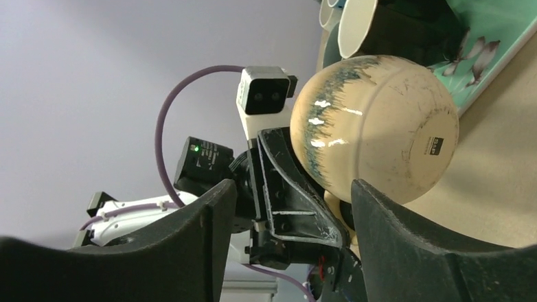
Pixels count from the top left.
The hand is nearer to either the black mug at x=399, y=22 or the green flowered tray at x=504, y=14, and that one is the black mug.
